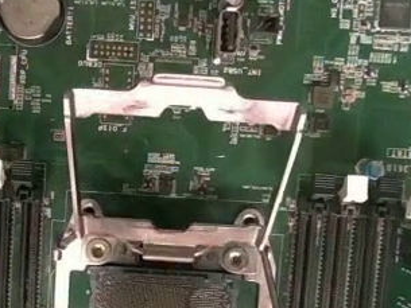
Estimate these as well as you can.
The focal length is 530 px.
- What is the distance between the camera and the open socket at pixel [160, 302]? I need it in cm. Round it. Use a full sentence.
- Looking through the camera, the open socket at pixel [160, 302] is about 18 cm away.
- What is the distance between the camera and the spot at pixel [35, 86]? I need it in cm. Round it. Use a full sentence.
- Looking through the camera, the spot at pixel [35, 86] is about 18 cm away.
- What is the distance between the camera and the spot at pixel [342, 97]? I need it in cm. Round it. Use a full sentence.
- Looking through the camera, the spot at pixel [342, 97] is about 19 cm away.
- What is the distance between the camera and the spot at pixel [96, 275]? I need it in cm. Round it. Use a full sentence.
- Looking through the camera, the spot at pixel [96, 275] is about 18 cm away.
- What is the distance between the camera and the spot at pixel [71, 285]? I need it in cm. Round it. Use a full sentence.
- Looking through the camera, the spot at pixel [71, 285] is about 18 cm away.
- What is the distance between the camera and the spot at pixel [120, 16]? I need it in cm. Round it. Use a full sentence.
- Looking through the camera, the spot at pixel [120, 16] is about 19 cm away.
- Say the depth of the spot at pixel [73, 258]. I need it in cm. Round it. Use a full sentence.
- The scene depth at the spot at pixel [73, 258] is 18 cm.
